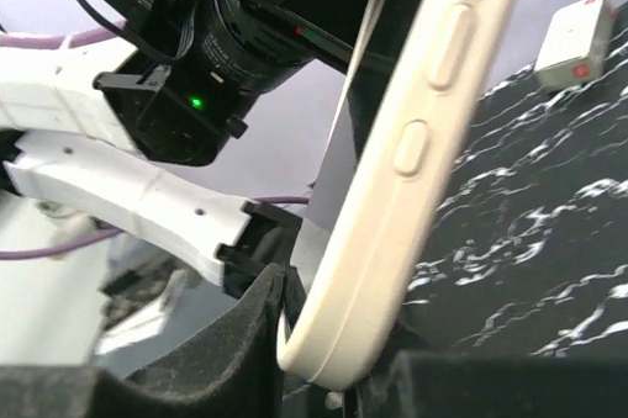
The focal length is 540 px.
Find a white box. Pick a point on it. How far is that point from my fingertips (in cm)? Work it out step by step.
Where the fingertips would meet: pixel (315, 277), depth ~ 14.9 cm
White box: pixel (573, 53), depth ~ 52.5 cm
Ahead = object depth - fingertip depth = 52.5 - 14.9 = 37.6 cm
Right of the fingertips ~ 23.4 cm
Down from the fingertips ~ -17.6 cm
Total distance = sqrt(ahead**2 + right**2 + down**2) = sqrt(37.6**2 + 23.4**2 + (-17.6)**2) = 47.7 cm
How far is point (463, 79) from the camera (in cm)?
8.1
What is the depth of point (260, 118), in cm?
69.9
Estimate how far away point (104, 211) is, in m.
0.437
